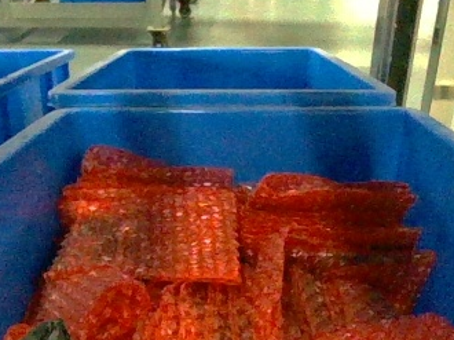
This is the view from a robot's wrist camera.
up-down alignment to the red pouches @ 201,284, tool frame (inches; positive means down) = 6.5
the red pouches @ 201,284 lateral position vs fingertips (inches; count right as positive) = -1.4
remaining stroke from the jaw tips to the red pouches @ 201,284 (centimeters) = 22.9
